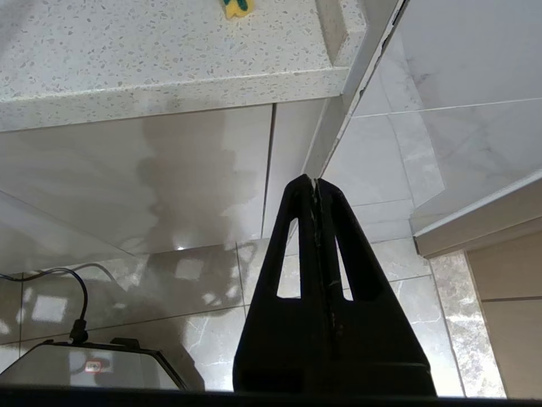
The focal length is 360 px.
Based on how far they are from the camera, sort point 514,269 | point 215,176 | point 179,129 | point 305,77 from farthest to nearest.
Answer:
1. point 514,269
2. point 215,176
3. point 179,129
4. point 305,77

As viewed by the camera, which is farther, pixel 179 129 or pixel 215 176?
pixel 215 176

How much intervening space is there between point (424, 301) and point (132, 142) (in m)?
0.935

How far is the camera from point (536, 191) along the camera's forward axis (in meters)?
0.634

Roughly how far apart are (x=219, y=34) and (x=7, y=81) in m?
0.160

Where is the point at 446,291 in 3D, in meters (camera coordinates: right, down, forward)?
(0.507, 0.254, 1.036)

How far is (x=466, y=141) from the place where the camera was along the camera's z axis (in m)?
0.459

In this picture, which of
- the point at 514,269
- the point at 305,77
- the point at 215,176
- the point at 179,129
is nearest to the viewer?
the point at 305,77

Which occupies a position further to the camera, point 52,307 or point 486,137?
point 52,307

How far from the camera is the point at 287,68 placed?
28.5 cm

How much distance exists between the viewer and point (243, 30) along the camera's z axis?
0.293 m

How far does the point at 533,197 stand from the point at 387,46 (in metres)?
0.559

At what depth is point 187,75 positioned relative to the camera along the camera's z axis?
278 mm

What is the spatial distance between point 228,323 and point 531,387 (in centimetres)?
80.2

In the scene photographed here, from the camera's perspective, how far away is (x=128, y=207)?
604mm

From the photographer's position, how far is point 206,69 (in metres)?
0.280

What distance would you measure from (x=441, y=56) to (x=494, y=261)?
0.836m

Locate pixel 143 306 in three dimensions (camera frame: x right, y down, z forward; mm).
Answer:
(-357, 288, 1030)

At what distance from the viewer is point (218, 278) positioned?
1037mm

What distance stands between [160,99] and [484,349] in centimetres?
111.2

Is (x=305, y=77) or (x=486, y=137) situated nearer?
(x=305, y=77)

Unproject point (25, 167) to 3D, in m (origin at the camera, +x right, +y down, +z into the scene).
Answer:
(-0.273, -0.041, 0.409)

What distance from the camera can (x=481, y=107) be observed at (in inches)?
14.75
